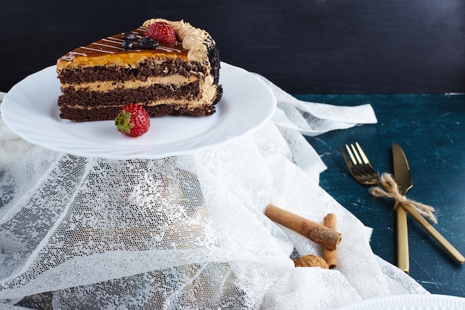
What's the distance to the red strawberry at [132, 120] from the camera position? About 29.9 inches.
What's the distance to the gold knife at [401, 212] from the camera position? About 32.7 inches.
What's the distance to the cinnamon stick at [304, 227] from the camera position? About 31.1 inches.
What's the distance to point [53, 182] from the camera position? About 30.0 inches.
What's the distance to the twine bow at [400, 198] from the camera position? About 33.0 inches.
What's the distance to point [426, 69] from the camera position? About 42.6 inches.
